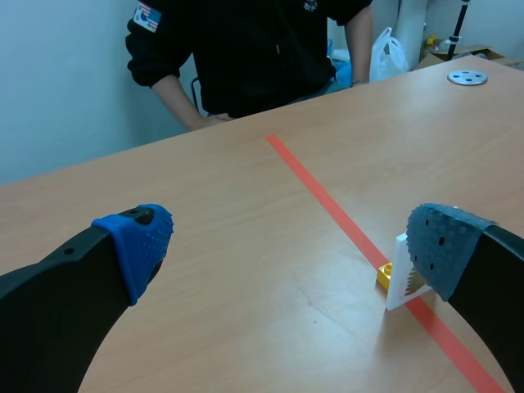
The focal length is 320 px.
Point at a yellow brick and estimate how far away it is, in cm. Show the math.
Location: (382, 277)
Opposite edges: (382, 286), (385, 263)
Span in the image = √((385 − 382)² + (286 − 263)²) = 23 px
Physical span ≈ 2.4 cm
Distance = focal length × physical span ÷ span in the image = 320 × 2.4 ÷ 23 = 33.4 cm
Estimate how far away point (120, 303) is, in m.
0.092
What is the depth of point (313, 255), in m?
0.376
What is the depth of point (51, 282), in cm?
6.7
